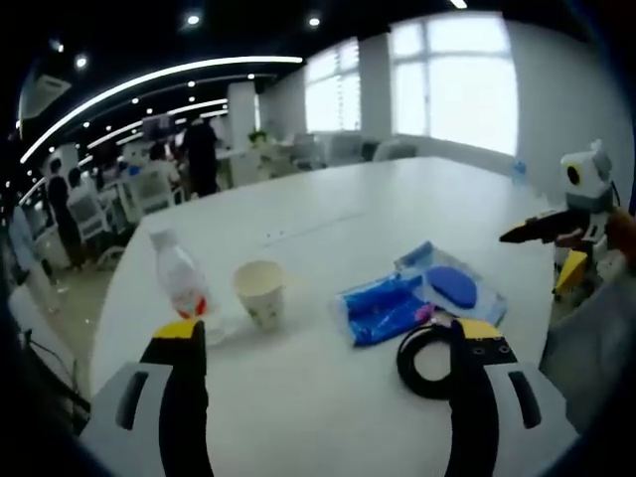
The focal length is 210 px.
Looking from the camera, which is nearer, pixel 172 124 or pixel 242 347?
pixel 242 347

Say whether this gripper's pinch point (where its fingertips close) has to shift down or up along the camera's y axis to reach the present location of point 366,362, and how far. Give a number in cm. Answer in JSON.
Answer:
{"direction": "down", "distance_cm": 10.6}

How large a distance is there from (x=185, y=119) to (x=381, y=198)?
6434mm

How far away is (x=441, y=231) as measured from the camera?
49.4 cm

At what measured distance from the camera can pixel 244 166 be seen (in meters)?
2.784

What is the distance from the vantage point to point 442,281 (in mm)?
315

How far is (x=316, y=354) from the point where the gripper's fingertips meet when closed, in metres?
0.148

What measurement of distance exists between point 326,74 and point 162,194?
3.530 m

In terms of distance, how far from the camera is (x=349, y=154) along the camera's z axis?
2.581 metres

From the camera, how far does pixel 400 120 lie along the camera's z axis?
2.475 m

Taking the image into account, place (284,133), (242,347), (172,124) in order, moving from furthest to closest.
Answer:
(284,133) > (172,124) > (242,347)

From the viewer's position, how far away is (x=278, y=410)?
0.163m

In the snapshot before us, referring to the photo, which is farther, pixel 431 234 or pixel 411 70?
pixel 411 70

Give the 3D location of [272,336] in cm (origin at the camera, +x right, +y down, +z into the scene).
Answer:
(-7.3, 14.0, 25.7)

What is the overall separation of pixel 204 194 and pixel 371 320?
8.712ft

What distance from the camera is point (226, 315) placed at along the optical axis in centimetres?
28.6

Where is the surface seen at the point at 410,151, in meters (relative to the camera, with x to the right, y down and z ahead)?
(1.086, -1.053, 2.425)

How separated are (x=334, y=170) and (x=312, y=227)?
71.9 cm

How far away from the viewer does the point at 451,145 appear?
6.573ft

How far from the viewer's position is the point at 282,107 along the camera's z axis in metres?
4.872

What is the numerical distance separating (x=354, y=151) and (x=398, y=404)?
8.999 ft

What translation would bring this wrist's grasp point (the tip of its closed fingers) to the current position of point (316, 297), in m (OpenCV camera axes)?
(-0.013, 0.051, 0.200)

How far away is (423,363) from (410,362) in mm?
23

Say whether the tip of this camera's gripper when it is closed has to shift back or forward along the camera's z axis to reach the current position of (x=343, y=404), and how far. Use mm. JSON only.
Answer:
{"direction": "forward", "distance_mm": 46}

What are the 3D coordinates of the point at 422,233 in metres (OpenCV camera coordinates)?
(0.241, -0.001, 0.491)

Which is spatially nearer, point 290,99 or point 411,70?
point 411,70

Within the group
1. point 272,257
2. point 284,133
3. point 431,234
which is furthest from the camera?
point 284,133
